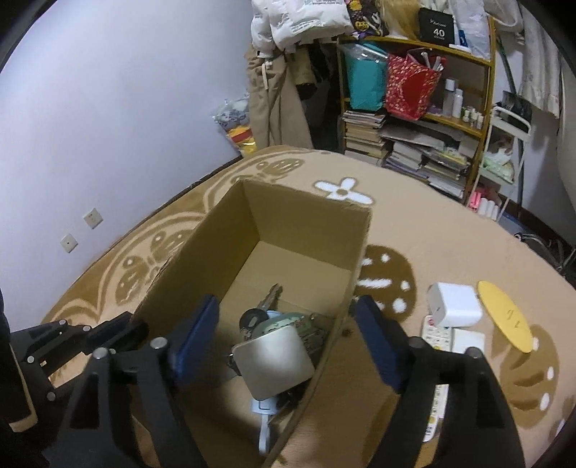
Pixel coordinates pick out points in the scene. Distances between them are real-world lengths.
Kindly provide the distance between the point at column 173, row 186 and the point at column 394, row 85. approx. 116.8 cm
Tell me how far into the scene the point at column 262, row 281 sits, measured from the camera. approx. 26.8 cm
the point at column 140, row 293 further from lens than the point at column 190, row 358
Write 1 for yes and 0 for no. 1
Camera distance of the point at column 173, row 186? approx. 109.7 cm
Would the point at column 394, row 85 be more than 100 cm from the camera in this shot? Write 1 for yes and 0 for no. 0
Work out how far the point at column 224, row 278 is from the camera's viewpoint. approx. 25.3 cm
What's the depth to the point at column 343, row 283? approx. 25.6 cm
